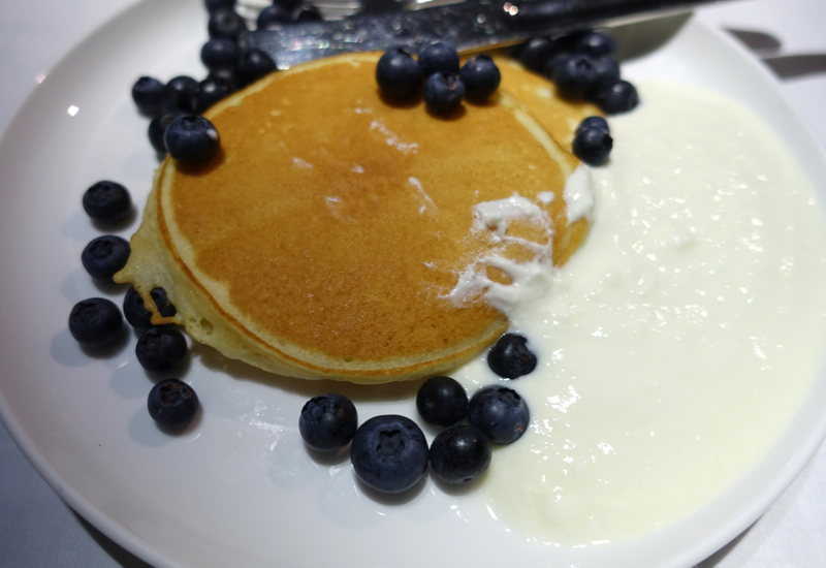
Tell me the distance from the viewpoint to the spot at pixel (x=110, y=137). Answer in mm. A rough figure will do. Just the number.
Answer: 204
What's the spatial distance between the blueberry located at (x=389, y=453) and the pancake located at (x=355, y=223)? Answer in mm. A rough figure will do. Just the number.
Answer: 55
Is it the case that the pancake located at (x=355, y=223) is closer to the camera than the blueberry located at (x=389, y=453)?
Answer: No.
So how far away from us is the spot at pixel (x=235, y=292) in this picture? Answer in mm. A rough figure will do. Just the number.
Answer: 162
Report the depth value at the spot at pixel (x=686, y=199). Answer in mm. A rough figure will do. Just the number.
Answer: 187
